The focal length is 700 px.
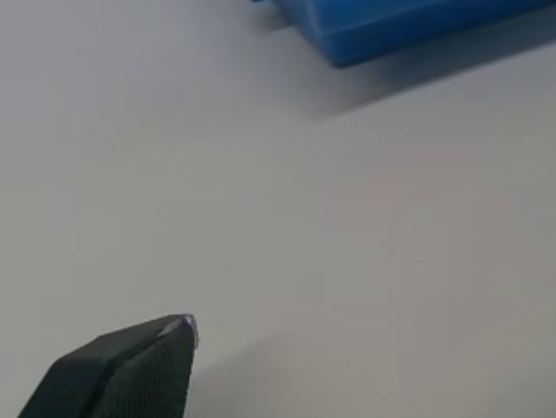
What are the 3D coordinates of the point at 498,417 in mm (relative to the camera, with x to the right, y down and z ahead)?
(34, 32, 100)

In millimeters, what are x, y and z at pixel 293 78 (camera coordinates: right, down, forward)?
(5, -34, 185)

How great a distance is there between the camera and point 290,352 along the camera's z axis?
0.379 ft

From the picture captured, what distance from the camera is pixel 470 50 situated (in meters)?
0.18

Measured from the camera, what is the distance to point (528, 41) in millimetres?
184

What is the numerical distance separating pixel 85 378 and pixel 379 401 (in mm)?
49

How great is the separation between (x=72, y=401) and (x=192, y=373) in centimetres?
4.4

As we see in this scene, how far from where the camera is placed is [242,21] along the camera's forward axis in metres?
0.21

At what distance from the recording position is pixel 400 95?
17.3 cm

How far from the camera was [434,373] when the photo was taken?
0.11 m

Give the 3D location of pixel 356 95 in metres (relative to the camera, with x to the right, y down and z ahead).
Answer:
(0.020, -0.028, 0.175)

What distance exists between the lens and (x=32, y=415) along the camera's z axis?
7.1 centimetres

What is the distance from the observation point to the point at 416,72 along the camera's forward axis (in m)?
0.18

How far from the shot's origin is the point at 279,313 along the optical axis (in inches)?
4.82
